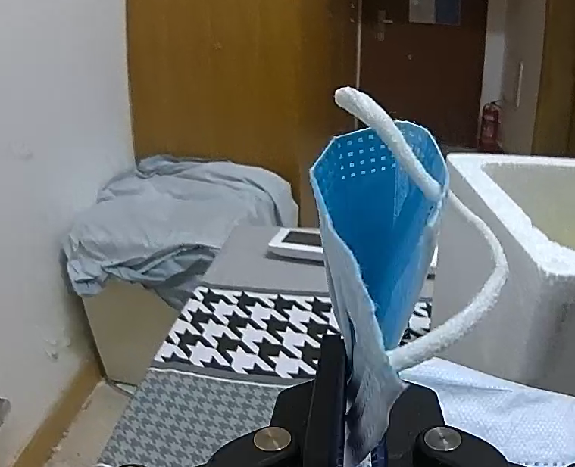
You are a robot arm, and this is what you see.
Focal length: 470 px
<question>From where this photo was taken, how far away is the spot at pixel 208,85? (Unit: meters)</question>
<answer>1.429 meters</answer>
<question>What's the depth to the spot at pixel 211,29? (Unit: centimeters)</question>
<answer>134.7 centimeters</answer>
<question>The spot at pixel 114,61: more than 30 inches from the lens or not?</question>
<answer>Yes</answer>
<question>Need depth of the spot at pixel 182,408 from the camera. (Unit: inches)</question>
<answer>12.7 inches</answer>
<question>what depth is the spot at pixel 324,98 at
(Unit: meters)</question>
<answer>1.972 meters</answer>
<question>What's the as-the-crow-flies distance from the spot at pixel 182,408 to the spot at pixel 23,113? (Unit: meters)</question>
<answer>0.982 meters</answer>
